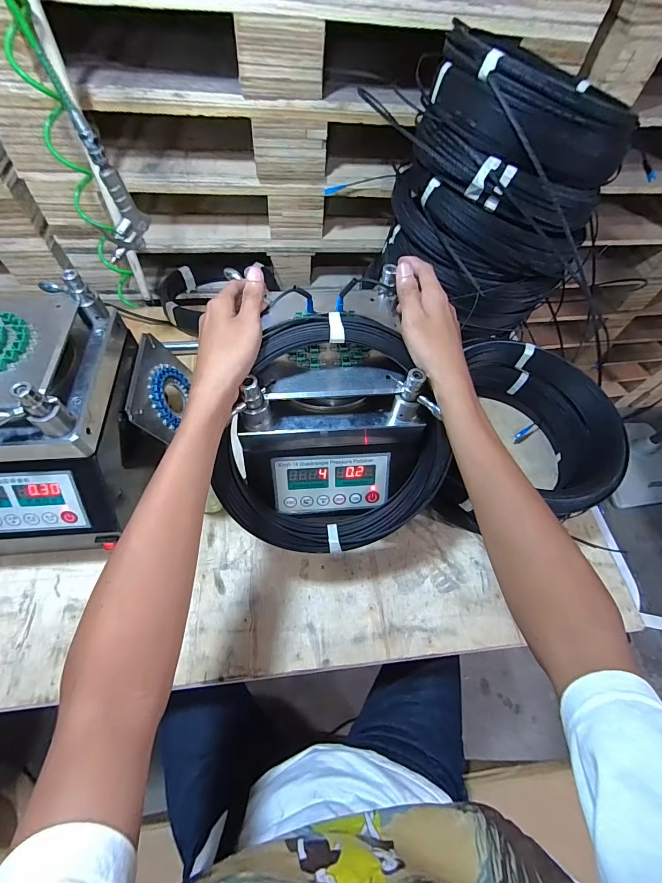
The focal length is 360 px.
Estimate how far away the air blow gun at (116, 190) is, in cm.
52.4
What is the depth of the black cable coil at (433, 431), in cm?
43.5
